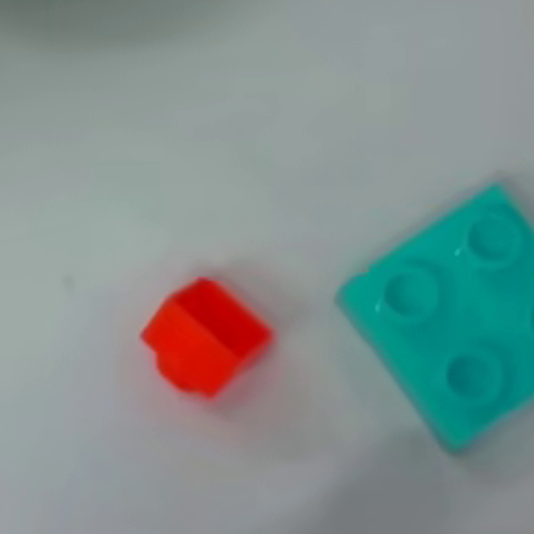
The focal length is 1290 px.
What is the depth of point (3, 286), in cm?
22.9
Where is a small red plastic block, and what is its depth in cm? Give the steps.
Location: (204, 333)
Edges: (163, 375), (237, 301)
Size in the image = √((237 - 163)² + (375 - 301)²) = 105 px
Real size ≈ 1.8 cm
Depth = focal length · real size / size in the image = 1290 · 1.8 / 105 = 22.1 cm
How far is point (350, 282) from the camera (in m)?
0.214
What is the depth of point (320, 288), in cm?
22.3
